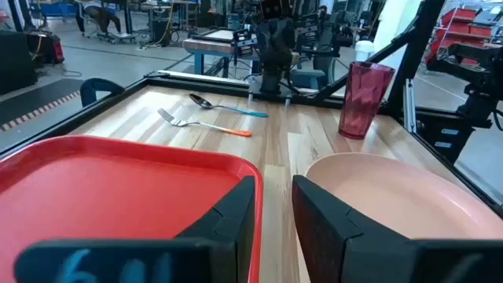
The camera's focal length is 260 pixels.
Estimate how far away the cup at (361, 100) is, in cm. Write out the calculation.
True span ≈ 7.3 cm
Endpoints: (344, 97), (379, 103)
Apparent span = √((379 − 344)² + (103 − 97)²) = 36 px
Distance = focal length × true span ÷ apparent span = 260 × 7.3 ÷ 36 = 52.7 cm
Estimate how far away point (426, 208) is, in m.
0.38
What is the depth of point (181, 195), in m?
0.35
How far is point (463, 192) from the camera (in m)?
0.37
